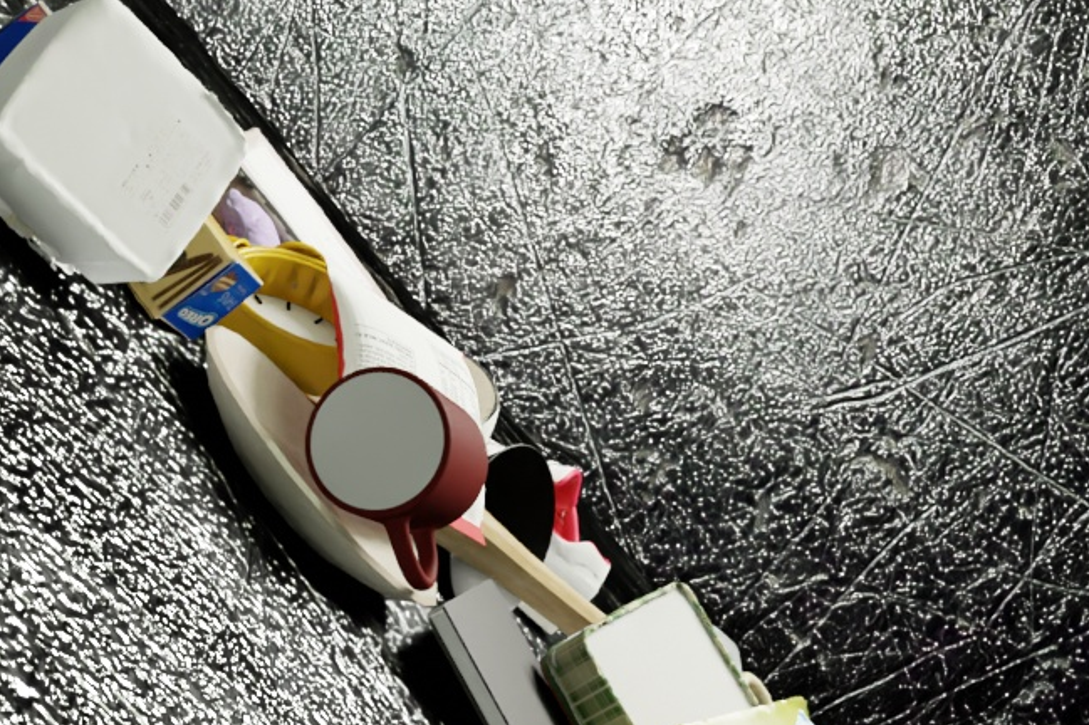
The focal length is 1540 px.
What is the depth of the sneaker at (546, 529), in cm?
133.0
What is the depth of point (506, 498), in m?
1.03
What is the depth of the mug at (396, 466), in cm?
76.5
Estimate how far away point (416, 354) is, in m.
0.88
